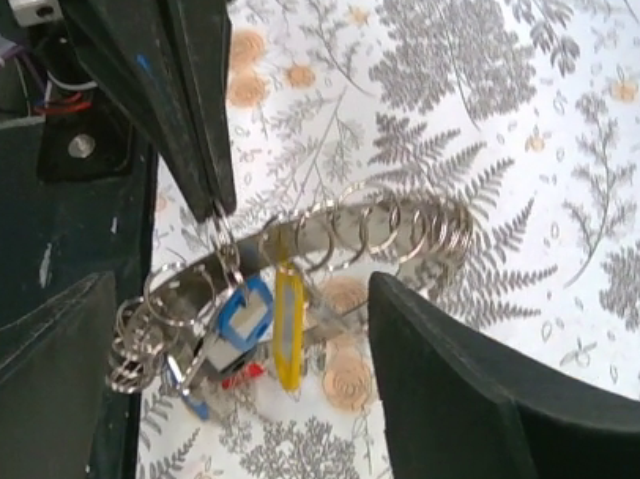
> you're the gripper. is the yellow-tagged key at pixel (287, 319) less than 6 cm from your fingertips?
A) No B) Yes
B
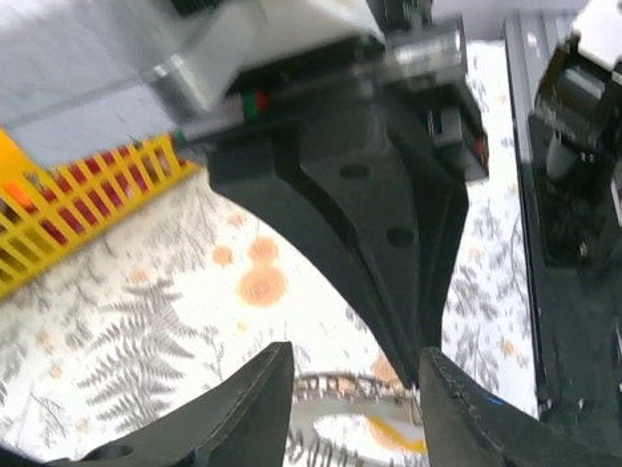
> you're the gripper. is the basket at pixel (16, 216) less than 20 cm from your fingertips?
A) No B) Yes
A
